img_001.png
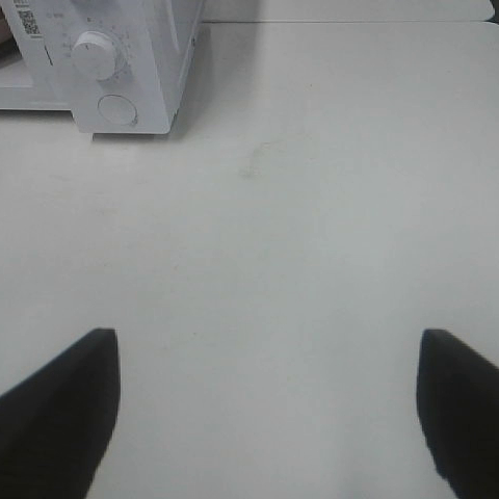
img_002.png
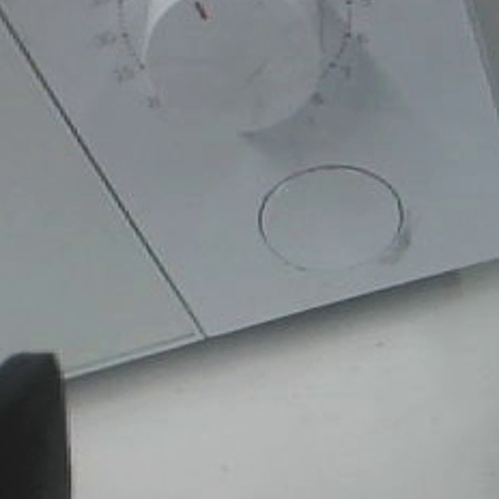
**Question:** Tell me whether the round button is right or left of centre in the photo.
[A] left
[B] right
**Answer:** [B]

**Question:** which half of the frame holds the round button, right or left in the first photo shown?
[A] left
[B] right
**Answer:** [A]

